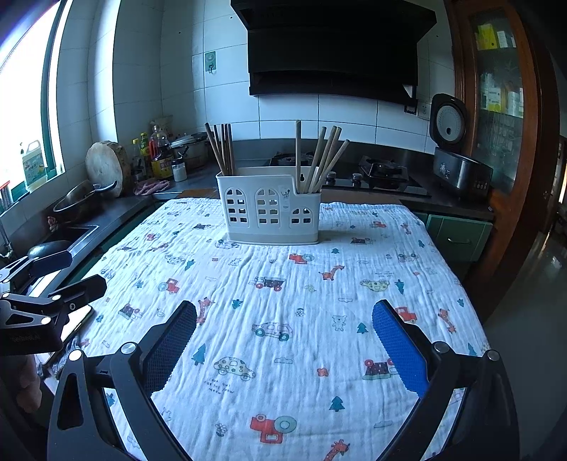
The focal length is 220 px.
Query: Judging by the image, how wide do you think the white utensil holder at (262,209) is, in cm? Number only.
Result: 18.4
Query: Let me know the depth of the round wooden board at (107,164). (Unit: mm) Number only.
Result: 702
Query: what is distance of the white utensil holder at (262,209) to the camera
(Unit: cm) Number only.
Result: 39.9
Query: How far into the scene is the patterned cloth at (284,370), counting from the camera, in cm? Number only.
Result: 21.9
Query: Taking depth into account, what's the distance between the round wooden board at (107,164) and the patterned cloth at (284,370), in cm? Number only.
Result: 105.5
